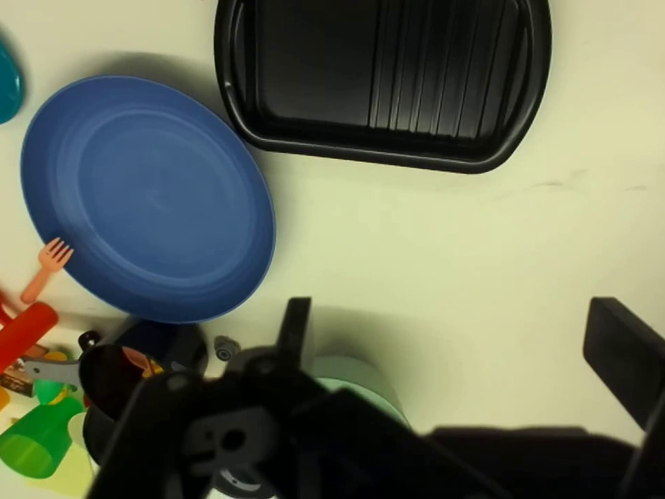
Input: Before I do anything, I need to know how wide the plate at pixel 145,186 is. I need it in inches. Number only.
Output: 9.8
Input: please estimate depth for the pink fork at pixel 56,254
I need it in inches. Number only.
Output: 20.3
